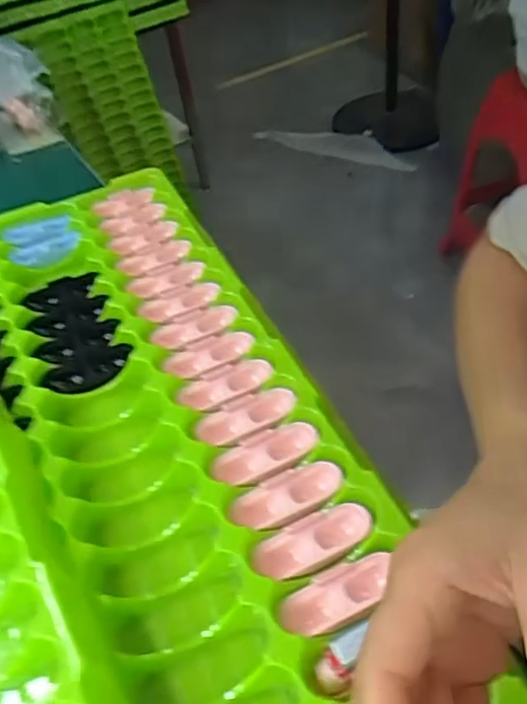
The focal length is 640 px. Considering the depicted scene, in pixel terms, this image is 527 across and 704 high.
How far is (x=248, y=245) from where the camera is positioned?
75.01 inches

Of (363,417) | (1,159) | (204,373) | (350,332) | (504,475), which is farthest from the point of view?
(350,332)

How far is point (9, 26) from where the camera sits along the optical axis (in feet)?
4.829

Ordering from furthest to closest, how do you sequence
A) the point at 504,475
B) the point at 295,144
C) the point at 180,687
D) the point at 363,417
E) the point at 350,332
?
1. the point at 295,144
2. the point at 350,332
3. the point at 363,417
4. the point at 180,687
5. the point at 504,475

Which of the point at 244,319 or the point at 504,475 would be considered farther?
the point at 244,319

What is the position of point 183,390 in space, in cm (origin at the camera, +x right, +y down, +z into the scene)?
(-5.1, 2.5, 41.3)

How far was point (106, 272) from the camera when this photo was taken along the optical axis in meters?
0.500

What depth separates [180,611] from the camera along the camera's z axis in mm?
329

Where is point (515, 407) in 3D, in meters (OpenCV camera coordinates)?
(0.106, 0.023, 0.265)

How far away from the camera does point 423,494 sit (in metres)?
1.437

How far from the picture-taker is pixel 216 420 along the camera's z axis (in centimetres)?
39.6

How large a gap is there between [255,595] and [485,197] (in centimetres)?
156.5

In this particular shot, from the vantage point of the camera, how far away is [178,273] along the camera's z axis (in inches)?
19.71

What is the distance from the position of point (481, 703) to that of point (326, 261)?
1.792 meters

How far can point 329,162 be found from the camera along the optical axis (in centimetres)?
204.5

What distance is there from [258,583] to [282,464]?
7.7 centimetres

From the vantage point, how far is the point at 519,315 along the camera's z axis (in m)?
0.338

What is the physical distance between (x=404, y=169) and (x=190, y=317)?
1.732 meters

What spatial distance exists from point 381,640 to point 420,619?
0.54 inches

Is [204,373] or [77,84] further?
[77,84]

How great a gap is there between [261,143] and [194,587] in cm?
196.6

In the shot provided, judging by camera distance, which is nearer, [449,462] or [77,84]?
[449,462]

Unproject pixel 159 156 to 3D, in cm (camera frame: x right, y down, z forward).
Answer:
(-29.0, -54.8, 183.7)
